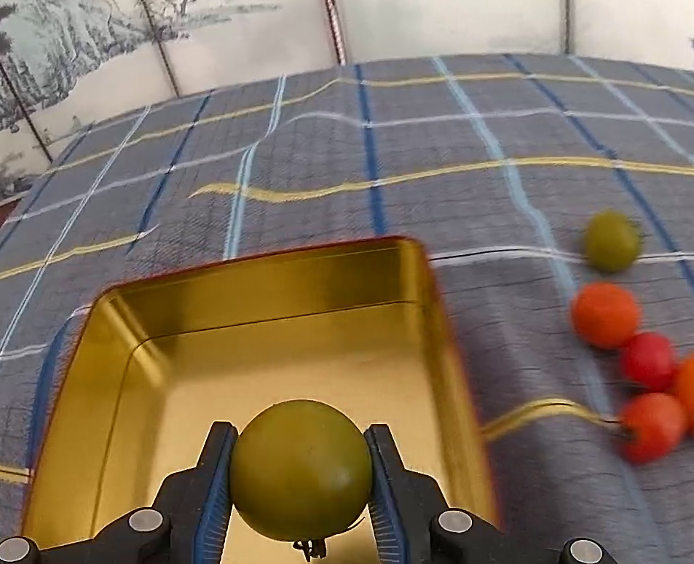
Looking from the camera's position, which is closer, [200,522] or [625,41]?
[200,522]

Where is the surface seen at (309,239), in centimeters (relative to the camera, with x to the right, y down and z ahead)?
(-2.5, -2.8, 29.5)

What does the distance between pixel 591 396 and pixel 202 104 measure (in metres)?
0.552

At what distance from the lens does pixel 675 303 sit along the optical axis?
217 mm

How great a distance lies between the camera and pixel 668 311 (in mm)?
215

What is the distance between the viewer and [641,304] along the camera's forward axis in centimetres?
22.2

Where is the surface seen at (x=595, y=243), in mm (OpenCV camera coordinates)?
(146, -25, 234)

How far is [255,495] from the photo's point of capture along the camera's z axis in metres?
0.091

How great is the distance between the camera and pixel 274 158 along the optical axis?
1.158 feet

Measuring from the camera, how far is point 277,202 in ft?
1.079

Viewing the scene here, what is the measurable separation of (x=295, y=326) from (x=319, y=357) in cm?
2.6

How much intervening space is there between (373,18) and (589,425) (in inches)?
33.54

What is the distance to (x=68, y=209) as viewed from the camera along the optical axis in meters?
0.405

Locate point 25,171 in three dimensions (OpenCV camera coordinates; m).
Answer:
(-1.039, -0.391, 1.165)

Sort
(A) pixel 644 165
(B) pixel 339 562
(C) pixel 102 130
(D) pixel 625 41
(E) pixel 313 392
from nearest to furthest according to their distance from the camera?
(B) pixel 339 562, (E) pixel 313 392, (A) pixel 644 165, (C) pixel 102 130, (D) pixel 625 41

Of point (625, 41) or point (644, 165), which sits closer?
point (644, 165)

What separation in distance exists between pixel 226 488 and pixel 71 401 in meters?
0.134

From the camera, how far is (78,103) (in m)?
1.035

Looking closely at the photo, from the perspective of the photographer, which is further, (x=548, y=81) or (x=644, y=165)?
(x=548, y=81)

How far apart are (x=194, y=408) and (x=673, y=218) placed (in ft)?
1.158

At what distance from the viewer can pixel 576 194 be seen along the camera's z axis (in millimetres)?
297

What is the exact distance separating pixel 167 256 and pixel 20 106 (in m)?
1.227

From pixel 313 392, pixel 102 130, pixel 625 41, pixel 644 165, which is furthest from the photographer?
pixel 625 41
